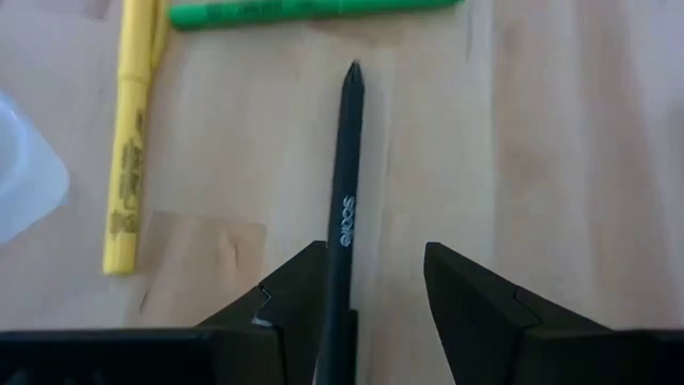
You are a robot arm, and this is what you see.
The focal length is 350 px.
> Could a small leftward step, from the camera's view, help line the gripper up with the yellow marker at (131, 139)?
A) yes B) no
A
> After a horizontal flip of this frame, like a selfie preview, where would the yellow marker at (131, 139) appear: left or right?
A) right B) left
A
